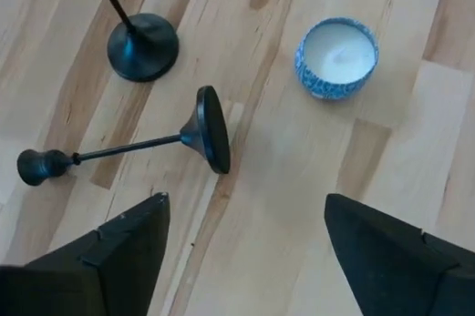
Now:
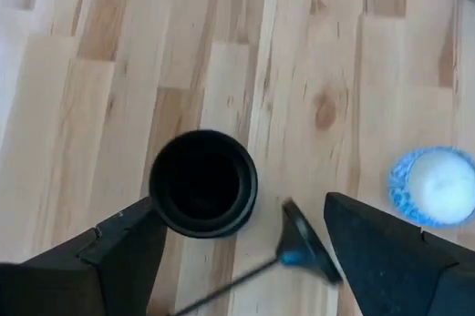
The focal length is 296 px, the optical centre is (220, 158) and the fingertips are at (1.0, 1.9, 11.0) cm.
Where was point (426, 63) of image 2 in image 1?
out of view
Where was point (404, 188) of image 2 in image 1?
[303, 62]
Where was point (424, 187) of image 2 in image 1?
[323, 60]
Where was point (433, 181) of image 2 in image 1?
[332, 55]
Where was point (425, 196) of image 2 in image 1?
[323, 68]
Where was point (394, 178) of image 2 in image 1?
[298, 54]
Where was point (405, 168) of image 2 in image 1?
[303, 44]
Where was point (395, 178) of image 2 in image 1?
[298, 54]
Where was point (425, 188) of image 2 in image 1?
[324, 61]
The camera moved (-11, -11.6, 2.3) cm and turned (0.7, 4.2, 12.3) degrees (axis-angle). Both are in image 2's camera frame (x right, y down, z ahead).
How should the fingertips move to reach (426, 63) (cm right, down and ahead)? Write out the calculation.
Match in image 1: out of view, so can't triangulate
Depth by eye ≈ 26.8 cm
Right of the camera ≈ 18.9 cm
Down from the camera ≈ -8.8 cm
Offset = (right, down, depth) - fingertips = (18.9, -8.8, 26.8) - (1.0, 1.9, 11.0) = (17.9, -10.7, 15.8) cm
If I closed now, would that point be between the fingertips? no
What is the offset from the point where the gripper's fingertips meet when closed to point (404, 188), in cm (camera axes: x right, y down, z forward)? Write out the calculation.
Match in image 1: (303, 62)
Lens distortion: small
Corrected for the turn = (303, 62) rotated by (-0.7, -4.2, -12.3) degrees = (259, 54)
Shift in x = 259 - 404 = -145 px
Pixels from centre = 259 - 220 = 39 px
Depth = (focal length * move right - pixels from centre * move ahead) / shift = (296 * (-11) - 39 * 2.3) / (-145) = (-3256 - 89.7) / (-145) = -3345.7 / (-145) = 23.1 cm
Right of the camera = (x - centre x) * depth / focal length = (404 - 220) * 23.1 / 296 = 14.4 cm
Down from the camera = (y - centre y) * depth / focal length = (188 - 158) * 23.1 / 296 = 2.3 cm
Offset = (right, down, depth) - fingertips = (14.4, 2.3, 23.1) - (1.0, 1.9, 11.0) = (13.4, 0.4, 12.1) cm
If I closed now, would that point be between the fingertips? no
